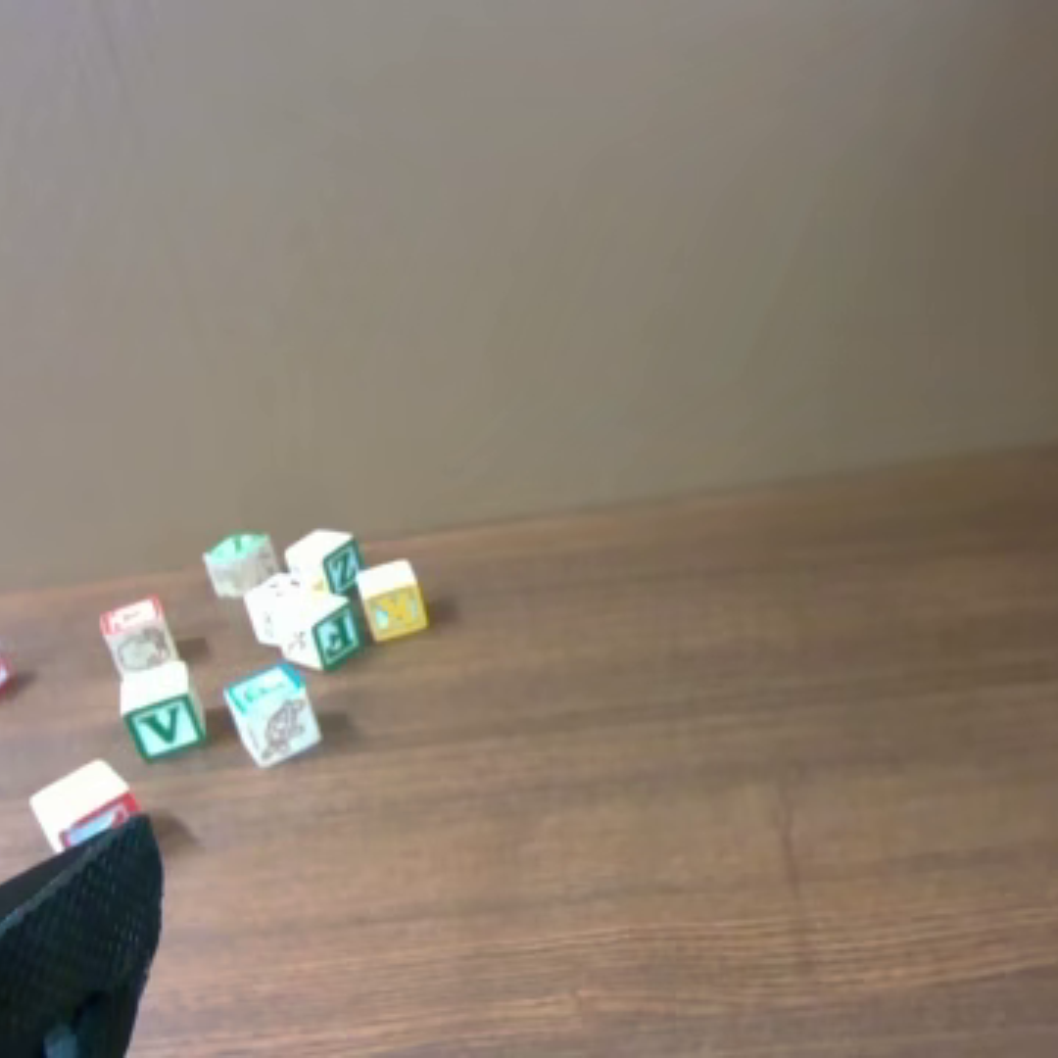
Query: Does the green-lettered cube located at (163, 709) fit in 20mm of space side to side? True or false?
Result: False
Query: how far away is the pale wooden cube located at (83, 803) from the camera in this shot
Measure in millimetres.
Result: I'd say 367mm.
Query: How distant is the pale wooden cube located at (83, 803) from the green-lettered cube located at (163, 709) in millimetres?
Result: Around 72mm, point to point.
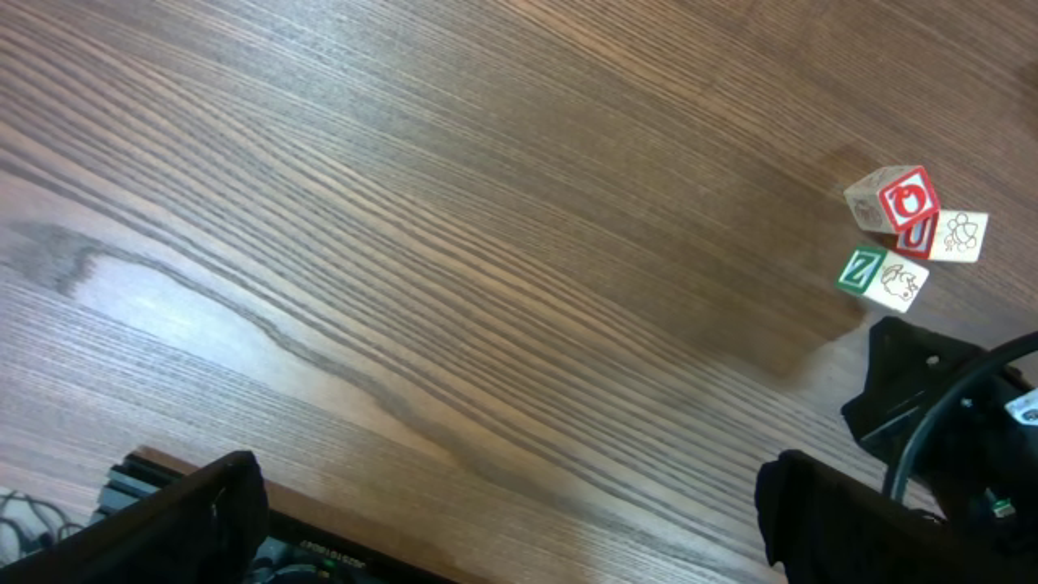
Query: Does the pale wooden cube located at (881, 276) fit in 56mm of space side to side? True or false?
Result: True
Query: how far away is the red-faced cube located at (892, 200) from the camera in this shot
Measure in millimetres.
Result: I'd say 301mm.
Query: How distant is the pale wooden cube located at (881, 276) from the red-faced cube located at (892, 200) in millimetres?
Result: Around 45mm, point to point.
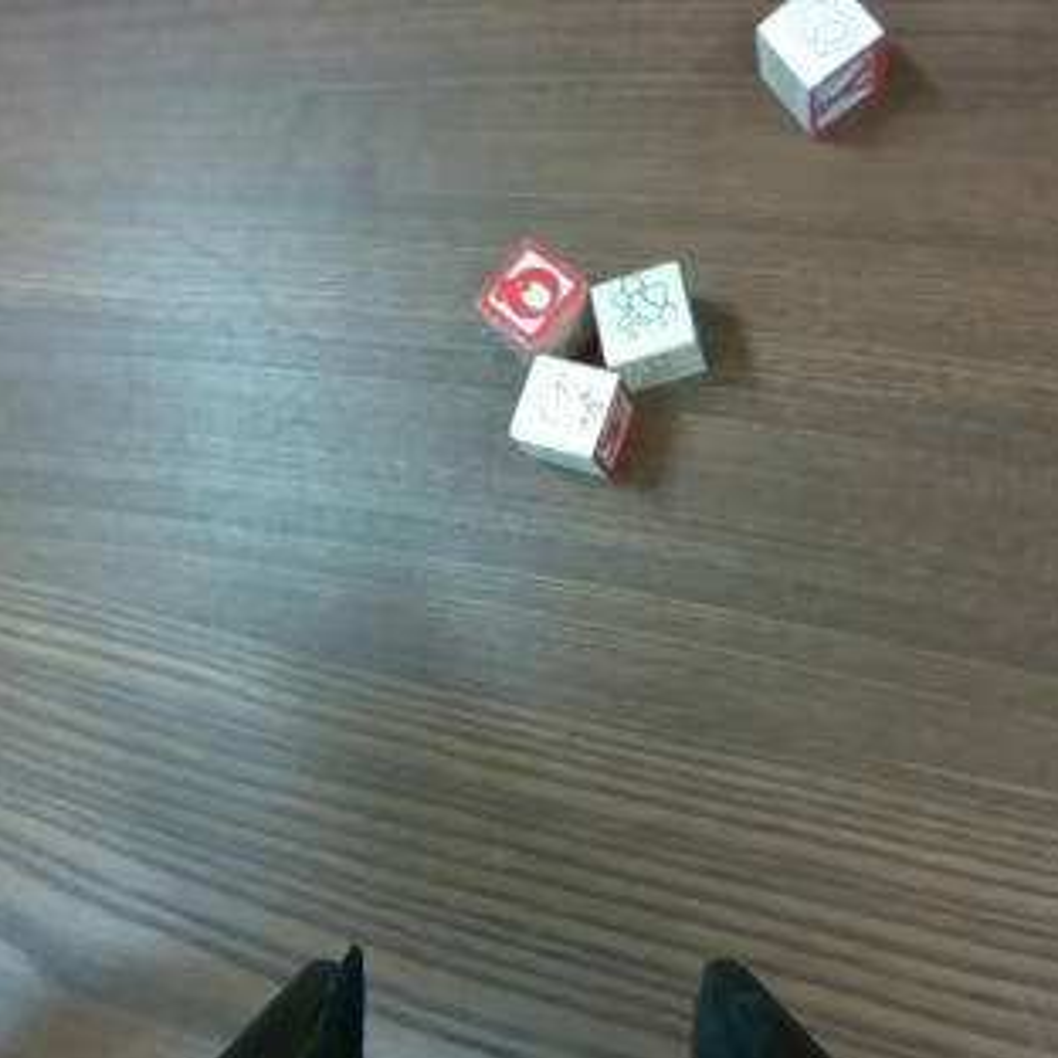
Query: Does the red-faced cube located at (530, 303) fit in 65mm of space side to side? True or false?
Result: True
Query: how far away is the pale wooden cube located at (645, 306) from the camera in this shot
Measure in millimetres.
Result: I'd say 360mm.
Query: How distant is the red-faced cube located at (530, 303) from the pale wooden cube located at (645, 306) in millimetres?
Result: Around 40mm, point to point.
